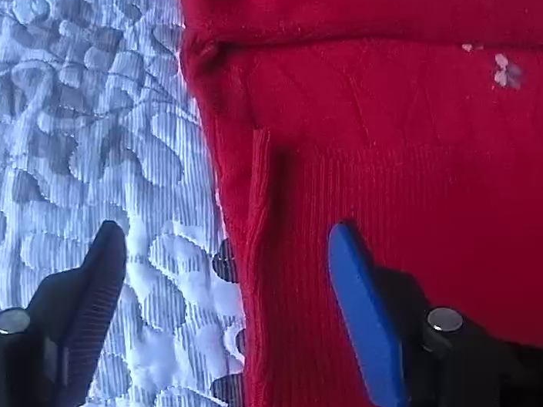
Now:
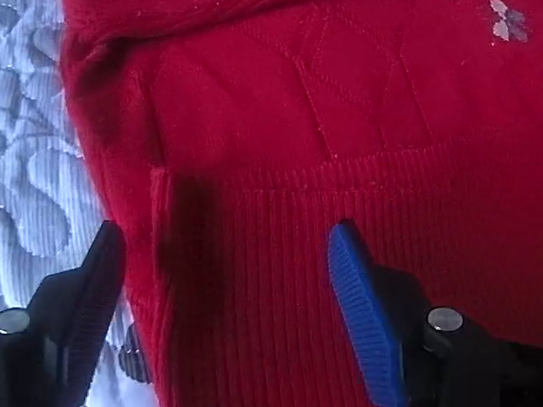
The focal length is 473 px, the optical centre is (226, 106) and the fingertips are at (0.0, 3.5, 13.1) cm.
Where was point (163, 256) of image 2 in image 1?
[256, 191]
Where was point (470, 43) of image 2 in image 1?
[475, 85]
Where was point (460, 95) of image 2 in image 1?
[463, 120]
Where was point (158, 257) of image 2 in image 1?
[255, 190]
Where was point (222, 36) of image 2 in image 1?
[298, 53]
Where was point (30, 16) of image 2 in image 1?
[151, 15]
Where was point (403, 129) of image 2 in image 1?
[421, 136]
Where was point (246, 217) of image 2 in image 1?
[312, 175]
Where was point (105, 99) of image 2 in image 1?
[216, 83]
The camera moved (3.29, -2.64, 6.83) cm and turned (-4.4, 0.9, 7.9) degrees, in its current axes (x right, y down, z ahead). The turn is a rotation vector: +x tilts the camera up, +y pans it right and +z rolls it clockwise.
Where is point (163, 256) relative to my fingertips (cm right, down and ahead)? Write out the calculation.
Match in image 1: (256, 191)
Lens distortion: small
Corrected for the turn = (256, 191) rotated by (4.4, -0.9, -7.9) degrees = (257, 150)
Disparity in y = 150 − 256 = -106 px
Pixels from centre = 150 − 106 = 44 px
Depth = (focal length × move down − pixels from centre × move ahead) / disparity = (473 × (-2.64) − 44 × 6.83) / (-106) = (-1248.72 − 300.52) / (-106) = -1549.24 / (-106) = 14.6 cm
Right of the camera ≈ -2.0 cm
Down from the camera ≈ 4.8 cm
Offset = (right, down, depth) − fingertips = (-2.0, 4.8, 14.6) − (0.0, 3.5, 13.1) = (-2.0, 1.3, 1.5) cm
Would closing now pinch that exact spot? maybe
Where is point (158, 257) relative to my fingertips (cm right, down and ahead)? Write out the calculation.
Match in image 1: (255, 190)
Lens distortion: small
Corrected for the turn = (255, 190) rotated by (4.4, -0.9, -7.9) degrees = (256, 149)
Disparity in y = 149 − 257 = -108 px
Pixels from centre = 149 − 106 = 43 px
Depth = (focal length × move down − pixels from centre × move ahead) / disparity = (473 × (-2.64) − 43 × 6.83) / (-108) = (-1248.72 − 293.69) / (-108) = -1542.41 / (-108) = 14.3 cm
Right of the camera ≈ -2.1 cm
Down from the camera ≈ 4.8 cm
Offset = (right, down, depth) − fingertips = (-2.1, 4.8, 14.3) − (0.0, 3.5, 13.1) = (-2.1, 1.3, 1.2) cm
Would closing now pinch that exact spot? maybe
